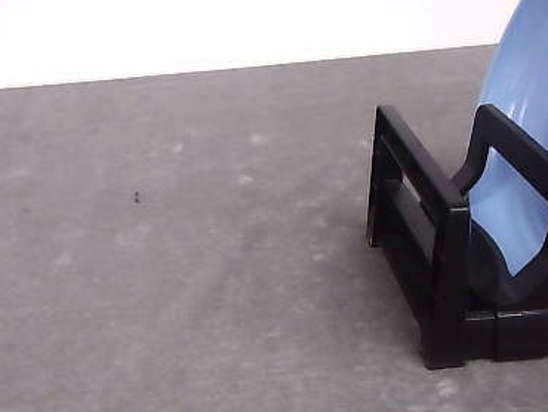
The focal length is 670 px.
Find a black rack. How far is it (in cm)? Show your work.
Location: (474, 310)
Edge pixels: (505, 116), (528, 358)
Span in the image = √((528 − 505)² + (358 − 116)²) = 243 px
Physical span ≈ 11.7 cm
Depth = focal length × physical span ÷ span in the image = 670 × 11.7 ÷ 243 = 32.3 cm
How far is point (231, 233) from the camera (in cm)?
41.6
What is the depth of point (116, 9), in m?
0.665
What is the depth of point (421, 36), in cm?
69.2
